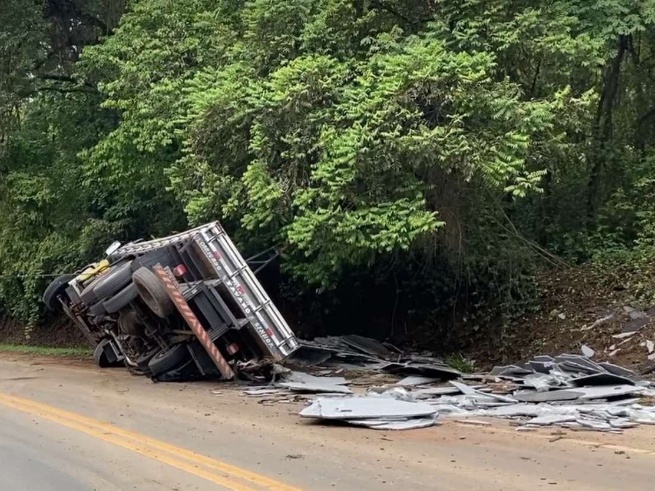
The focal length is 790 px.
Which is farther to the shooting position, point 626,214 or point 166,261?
point 626,214

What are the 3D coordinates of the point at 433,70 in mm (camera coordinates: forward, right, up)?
(11976, 1603, 2649)

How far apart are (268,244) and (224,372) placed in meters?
4.34

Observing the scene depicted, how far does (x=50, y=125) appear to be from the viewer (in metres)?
21.5

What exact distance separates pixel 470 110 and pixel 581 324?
180 inches

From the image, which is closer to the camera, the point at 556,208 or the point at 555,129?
the point at 555,129

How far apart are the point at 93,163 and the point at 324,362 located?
7.44 m

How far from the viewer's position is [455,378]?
1185cm

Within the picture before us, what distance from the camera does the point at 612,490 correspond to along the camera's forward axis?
585 centimetres

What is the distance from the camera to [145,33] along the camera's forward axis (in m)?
16.7

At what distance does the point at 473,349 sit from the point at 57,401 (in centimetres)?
809

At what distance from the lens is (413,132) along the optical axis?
1183cm

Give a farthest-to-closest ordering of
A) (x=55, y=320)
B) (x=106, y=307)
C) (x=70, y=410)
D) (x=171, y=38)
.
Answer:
(x=55, y=320), (x=171, y=38), (x=106, y=307), (x=70, y=410)

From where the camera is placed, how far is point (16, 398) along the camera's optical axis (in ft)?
36.6

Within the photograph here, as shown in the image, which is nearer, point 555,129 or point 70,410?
point 70,410

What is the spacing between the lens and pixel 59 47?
72.7 feet

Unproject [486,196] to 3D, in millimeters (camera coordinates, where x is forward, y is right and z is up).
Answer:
(13849, 2793, 862)

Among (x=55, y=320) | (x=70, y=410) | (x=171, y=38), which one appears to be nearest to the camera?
(x=70, y=410)

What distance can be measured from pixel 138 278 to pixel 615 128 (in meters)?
12.4

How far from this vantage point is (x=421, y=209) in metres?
12.1

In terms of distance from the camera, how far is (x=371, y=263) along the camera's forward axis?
13293 millimetres

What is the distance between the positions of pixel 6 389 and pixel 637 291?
35.2ft

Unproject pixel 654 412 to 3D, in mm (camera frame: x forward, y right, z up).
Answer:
(8860, 3660, -1878)
